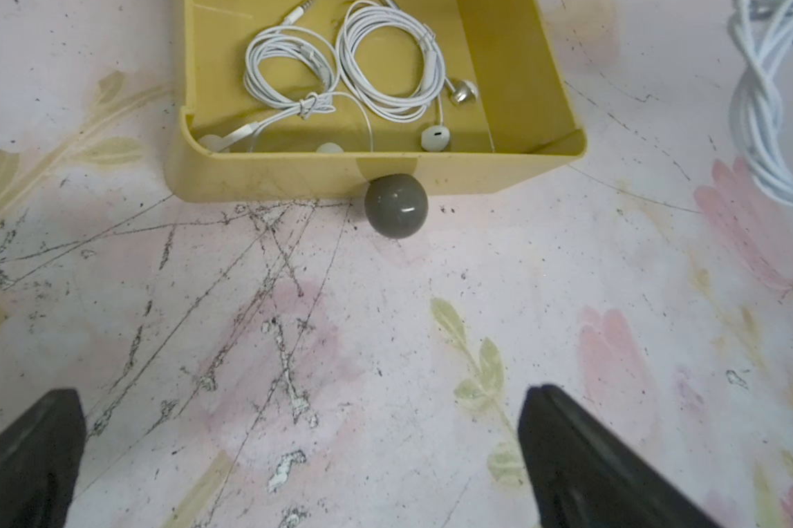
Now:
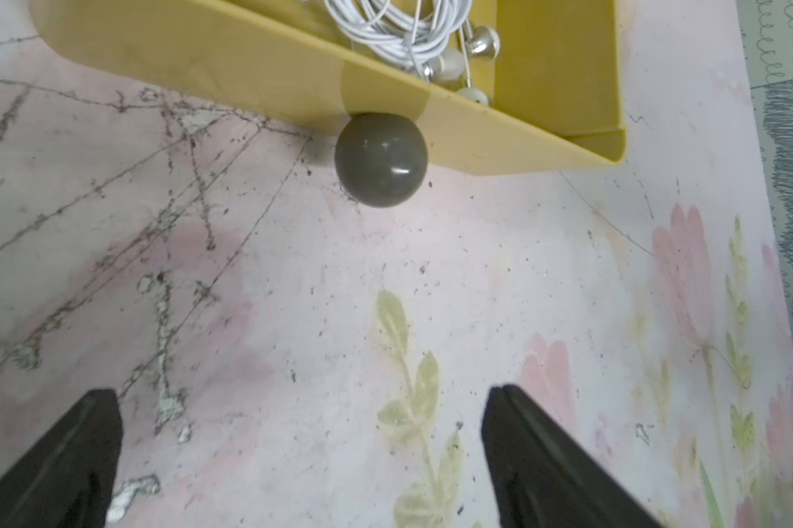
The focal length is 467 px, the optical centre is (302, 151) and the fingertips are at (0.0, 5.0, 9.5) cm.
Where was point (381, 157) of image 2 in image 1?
[393, 205]
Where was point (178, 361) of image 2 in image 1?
[298, 373]
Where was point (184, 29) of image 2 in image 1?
[255, 170]
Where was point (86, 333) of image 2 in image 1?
[238, 364]
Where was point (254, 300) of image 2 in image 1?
[338, 324]
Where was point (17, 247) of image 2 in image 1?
[189, 319]
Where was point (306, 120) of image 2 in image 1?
[344, 192]
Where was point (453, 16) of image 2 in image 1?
[433, 84]
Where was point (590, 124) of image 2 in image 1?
[554, 132]
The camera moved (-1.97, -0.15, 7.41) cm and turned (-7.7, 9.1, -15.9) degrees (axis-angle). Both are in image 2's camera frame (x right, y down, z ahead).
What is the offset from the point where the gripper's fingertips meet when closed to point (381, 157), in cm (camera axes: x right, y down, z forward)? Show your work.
Same point in image 1: (393, 205)
Lens distortion: small
With the camera's turn undone = (393, 205) rotated by (7.7, -9.1, 15.9) degrees = (309, 154)
Shift in x = 309 - 381 = -72 px
Pixels from centre = 309 - 302 = 7 px
Depth = (focal length × move right - pixels from centre × move ahead) / shift = (467 × (-1.97) - 7 × 7.41) / (-72) = (-919.99 - 51.87) / (-72) = -971.86 / (-72) = 13.5 cm
Right of the camera = (x - centre x) × depth / focal length = (381 - 302) × 13.5 / 467 = 2.3 cm
Down from the camera = (y - centre y) × depth / focal length = (157 - 151) × 13.5 / 467 = 0.2 cm
From the fingertips = (right, down, depth) - fingertips = (2.3, 0.2, 13.5) - (0.0, 5.0, 9.5) = (2.3, -4.8, 4.0) cm
Is that point where the fingertips would close? no
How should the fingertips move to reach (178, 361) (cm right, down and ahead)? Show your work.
Same point in image 1: (298, 373)
Lens distortion: small, but non-square pixels can throw off triangulation
Depth ≈ 13.2 cm
Right of the camera ≈ -3.5 cm
Down from the camera ≈ 5.6 cm
From the fingertips = (right, down, depth) - fingertips = (-3.5, 5.6, 13.2) - (0.0, 5.0, 9.5) = (-3.5, 0.6, 3.7) cm
Is that point where the fingertips would close? no
